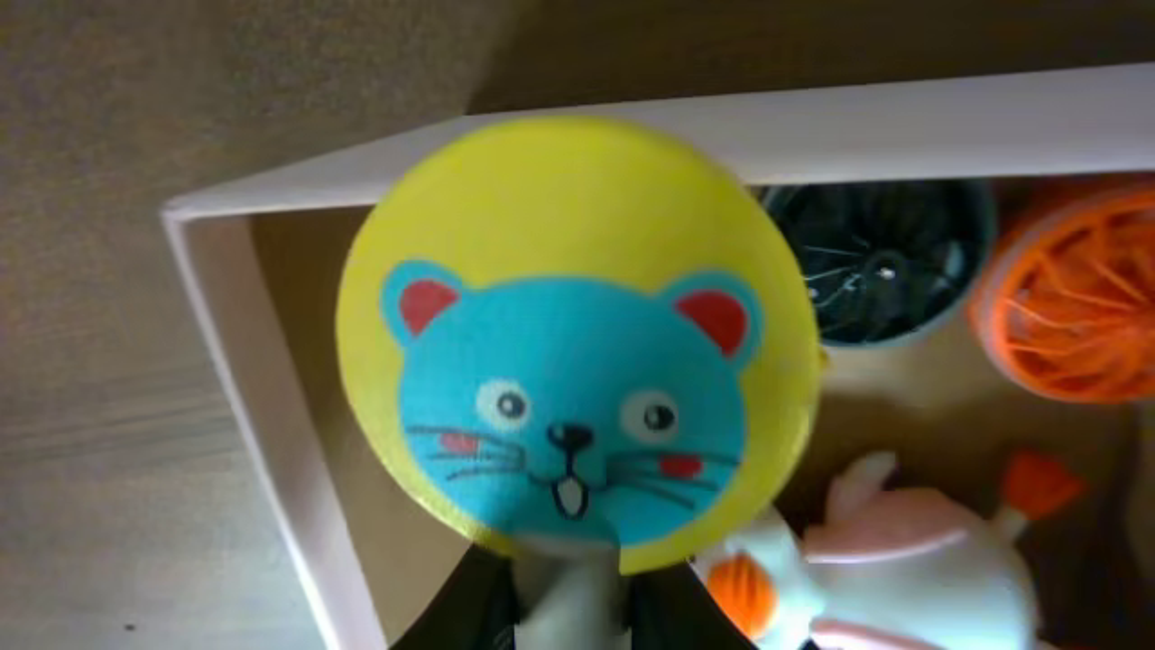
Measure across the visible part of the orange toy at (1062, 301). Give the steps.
True size ≈ 5.0 cm
Opposite edges: (1062, 185), (1062, 399)
Apparent size = 399 - 185 = 214 px
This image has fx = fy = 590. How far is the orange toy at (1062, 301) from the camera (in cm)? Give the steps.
Distance = focal length * true size / apparent size = 590 * 5.0 / 214 = 13.8 cm
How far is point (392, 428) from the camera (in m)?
0.072
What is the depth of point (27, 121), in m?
0.193
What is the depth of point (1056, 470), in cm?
16.0
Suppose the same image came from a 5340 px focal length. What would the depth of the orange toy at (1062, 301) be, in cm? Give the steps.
Distance = focal length * true size / apparent size = 5340 * 5.0 / 214 = 124.8 cm
